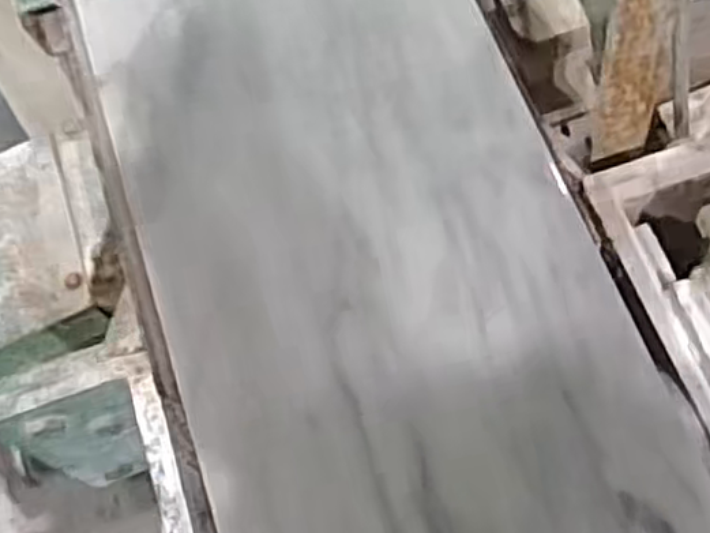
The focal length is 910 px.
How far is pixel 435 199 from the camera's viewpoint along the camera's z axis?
0.661m

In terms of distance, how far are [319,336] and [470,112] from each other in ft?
0.679

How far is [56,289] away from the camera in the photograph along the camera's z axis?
112.2 centimetres

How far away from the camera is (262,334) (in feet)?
2.098

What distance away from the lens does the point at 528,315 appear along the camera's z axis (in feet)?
2.020

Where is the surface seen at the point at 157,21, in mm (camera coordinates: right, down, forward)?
(-160, -199, 774)

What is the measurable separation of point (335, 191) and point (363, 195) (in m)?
0.021

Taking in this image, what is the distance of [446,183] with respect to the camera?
26.19 inches

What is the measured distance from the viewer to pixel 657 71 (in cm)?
66.5

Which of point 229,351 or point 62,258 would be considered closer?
point 229,351

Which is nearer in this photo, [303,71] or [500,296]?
[500,296]

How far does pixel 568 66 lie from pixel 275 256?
0.378m

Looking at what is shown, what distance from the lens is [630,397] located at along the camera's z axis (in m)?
0.576

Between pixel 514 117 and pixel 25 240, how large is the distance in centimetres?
71.1

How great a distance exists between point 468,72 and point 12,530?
1.046 m

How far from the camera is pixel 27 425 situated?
70.6 cm

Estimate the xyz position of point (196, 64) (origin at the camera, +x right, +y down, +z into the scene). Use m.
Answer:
(-0.124, -0.159, 0.750)

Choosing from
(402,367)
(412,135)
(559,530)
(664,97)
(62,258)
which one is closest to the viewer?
(559,530)

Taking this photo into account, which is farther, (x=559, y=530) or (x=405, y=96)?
(x=405, y=96)

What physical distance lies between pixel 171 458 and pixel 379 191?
9.69 inches

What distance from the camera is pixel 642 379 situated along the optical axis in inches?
22.81

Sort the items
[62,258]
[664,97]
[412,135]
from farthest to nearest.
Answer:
[62,258]
[664,97]
[412,135]

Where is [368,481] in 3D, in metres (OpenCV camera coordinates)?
(0.009, 0.140, 0.583)
